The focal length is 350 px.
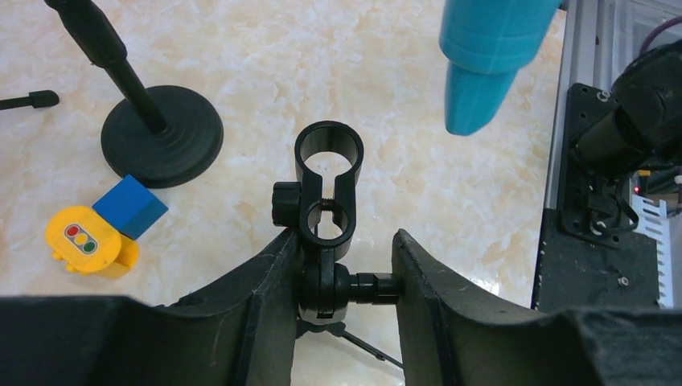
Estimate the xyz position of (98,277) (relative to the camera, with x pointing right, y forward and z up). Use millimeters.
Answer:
(-207, 287, -71)

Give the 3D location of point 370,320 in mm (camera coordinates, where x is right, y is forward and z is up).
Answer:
(20, 297, -109)

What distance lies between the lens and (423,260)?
105mm

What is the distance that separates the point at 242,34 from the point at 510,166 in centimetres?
33.9

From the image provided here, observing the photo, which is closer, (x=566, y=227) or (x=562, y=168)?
(x=566, y=227)

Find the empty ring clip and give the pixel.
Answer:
(328, 153)

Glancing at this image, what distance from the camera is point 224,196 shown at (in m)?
0.327

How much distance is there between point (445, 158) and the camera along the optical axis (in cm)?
36.9

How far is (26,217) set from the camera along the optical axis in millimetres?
300

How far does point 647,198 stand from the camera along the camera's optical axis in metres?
0.373

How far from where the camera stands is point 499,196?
0.357 metres

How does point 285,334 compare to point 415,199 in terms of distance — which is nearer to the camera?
point 285,334

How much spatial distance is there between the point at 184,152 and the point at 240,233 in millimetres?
92

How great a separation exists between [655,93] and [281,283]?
32.8 cm

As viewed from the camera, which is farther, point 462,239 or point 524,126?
point 524,126

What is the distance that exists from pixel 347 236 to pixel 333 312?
28mm

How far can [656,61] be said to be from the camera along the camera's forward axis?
0.267 meters

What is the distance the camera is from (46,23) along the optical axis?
1.254 ft
